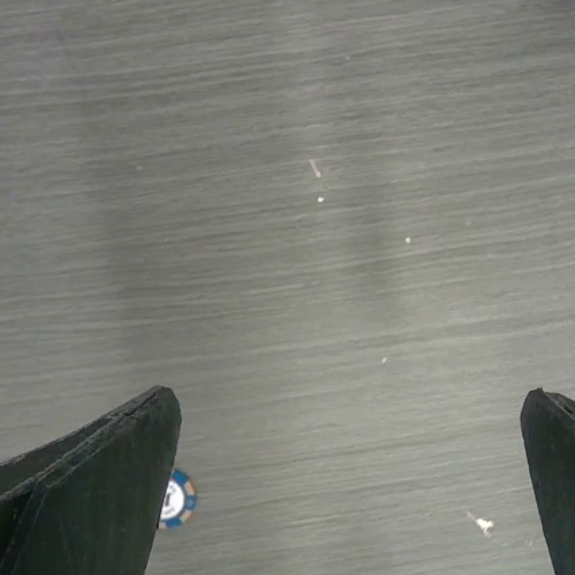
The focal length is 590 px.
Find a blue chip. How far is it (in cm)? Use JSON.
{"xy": [181, 501], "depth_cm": 36.6}
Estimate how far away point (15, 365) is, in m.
0.349
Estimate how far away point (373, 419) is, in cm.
36.3
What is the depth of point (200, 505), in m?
0.368
